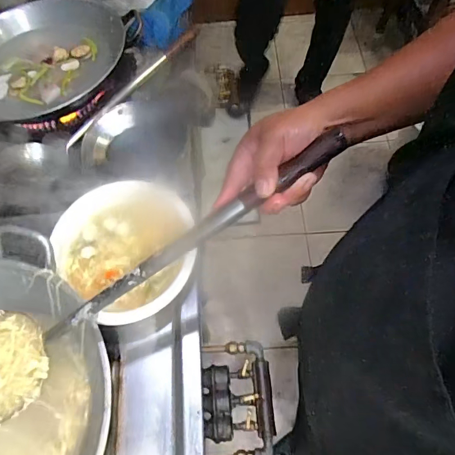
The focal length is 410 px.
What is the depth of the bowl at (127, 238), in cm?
65.8
